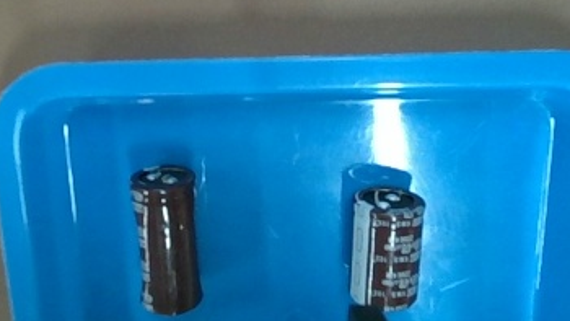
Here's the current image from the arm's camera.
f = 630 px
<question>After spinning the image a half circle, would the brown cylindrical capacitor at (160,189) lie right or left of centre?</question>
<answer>right</answer>
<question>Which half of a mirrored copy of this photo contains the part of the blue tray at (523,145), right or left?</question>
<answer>left</answer>
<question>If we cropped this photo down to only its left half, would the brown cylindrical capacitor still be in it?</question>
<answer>yes</answer>
